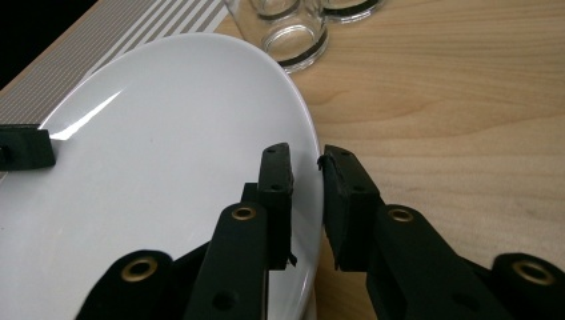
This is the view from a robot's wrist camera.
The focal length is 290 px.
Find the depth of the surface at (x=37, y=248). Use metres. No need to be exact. 0.17
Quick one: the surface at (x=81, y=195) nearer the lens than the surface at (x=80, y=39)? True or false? true
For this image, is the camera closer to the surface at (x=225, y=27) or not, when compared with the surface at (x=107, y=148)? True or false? false
